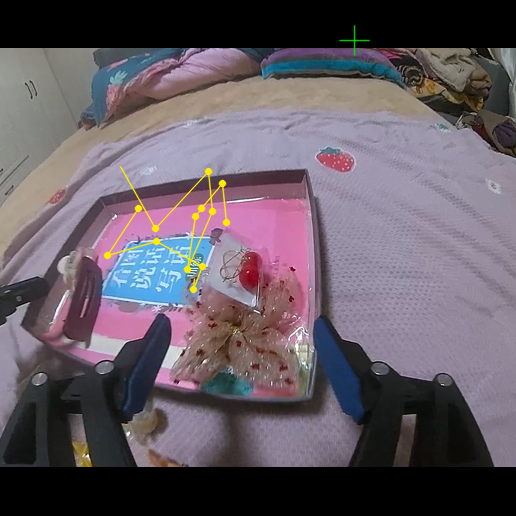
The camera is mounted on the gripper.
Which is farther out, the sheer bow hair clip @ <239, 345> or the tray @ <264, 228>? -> tray
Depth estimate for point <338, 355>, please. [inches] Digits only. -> 3.4
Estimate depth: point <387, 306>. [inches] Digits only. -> 6.8
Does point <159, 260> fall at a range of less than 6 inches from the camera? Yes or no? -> no
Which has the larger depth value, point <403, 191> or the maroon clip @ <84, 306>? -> point <403, 191>
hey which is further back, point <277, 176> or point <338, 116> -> point <338, 116>
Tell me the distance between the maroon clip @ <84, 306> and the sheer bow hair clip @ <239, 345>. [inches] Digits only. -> 6.9
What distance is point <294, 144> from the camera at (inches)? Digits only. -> 14.3
